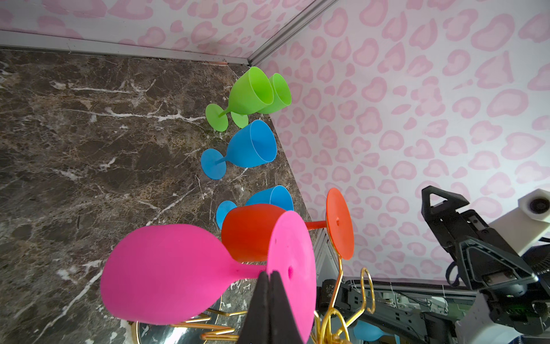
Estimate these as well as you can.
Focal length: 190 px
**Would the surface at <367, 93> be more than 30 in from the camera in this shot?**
No

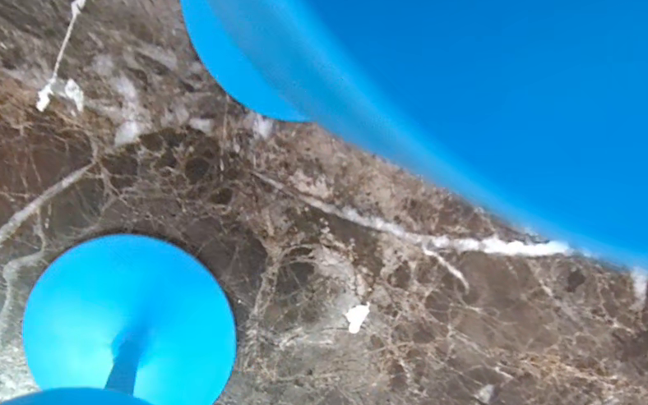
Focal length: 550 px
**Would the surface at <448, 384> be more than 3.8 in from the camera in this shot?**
Yes

